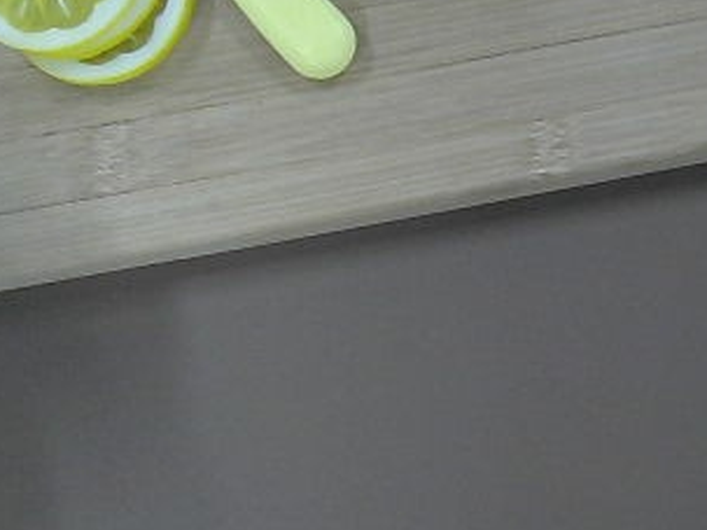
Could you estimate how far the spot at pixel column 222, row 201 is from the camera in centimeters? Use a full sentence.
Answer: The camera sees the spot at pixel column 222, row 201 at a depth of 34.0 cm.
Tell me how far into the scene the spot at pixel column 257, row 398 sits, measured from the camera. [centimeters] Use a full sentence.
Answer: Relative to the camera, the spot at pixel column 257, row 398 sits at a depth of 34.4 cm.
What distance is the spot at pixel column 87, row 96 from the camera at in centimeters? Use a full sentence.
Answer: Looking through the camera, the spot at pixel column 87, row 96 is about 34.9 cm away.
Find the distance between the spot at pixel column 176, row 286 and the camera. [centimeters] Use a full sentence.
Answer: The spot at pixel column 176, row 286 appears at a camera distance of 35.3 cm.
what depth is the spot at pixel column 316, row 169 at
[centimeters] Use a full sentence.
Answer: From where the picture was taken, the spot at pixel column 316, row 169 is about 33.7 cm away.
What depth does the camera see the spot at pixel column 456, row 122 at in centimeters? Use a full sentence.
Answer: The depth at the spot at pixel column 456, row 122 is 33.4 cm.
